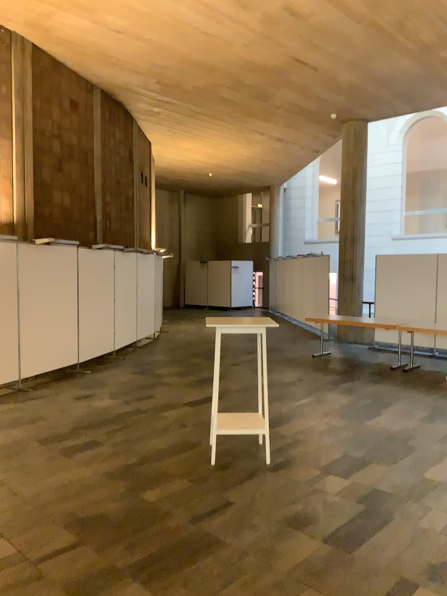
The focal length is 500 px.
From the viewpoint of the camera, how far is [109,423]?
499 cm

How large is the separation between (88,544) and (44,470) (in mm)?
1221

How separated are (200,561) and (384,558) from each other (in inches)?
40.9

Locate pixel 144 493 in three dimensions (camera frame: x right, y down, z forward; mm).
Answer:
(-563, 1454, 3566)

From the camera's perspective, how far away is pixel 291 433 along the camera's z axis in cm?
482

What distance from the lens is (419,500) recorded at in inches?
138

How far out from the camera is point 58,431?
4805 millimetres

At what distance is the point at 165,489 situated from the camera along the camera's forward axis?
12.0 ft

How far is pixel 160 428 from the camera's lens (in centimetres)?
489

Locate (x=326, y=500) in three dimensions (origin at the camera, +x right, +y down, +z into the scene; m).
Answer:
(0.73, 1.47, 3.49)

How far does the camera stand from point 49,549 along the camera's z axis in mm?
2836

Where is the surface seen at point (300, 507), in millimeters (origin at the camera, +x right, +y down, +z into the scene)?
(531, 1476, 3387)

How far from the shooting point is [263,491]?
363 cm

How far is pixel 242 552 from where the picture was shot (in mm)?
2848
